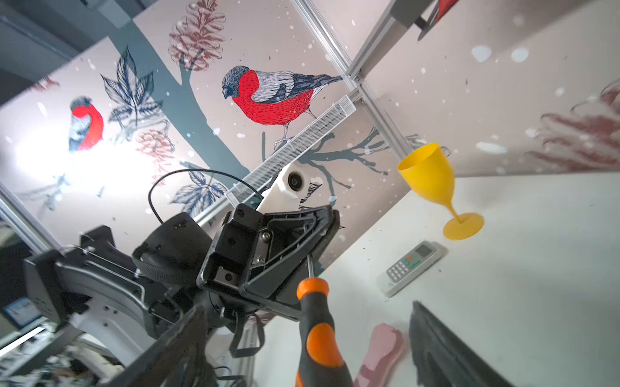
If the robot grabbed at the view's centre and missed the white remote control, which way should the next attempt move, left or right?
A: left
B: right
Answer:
B: right
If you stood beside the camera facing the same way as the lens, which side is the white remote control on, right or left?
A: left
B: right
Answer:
B: right
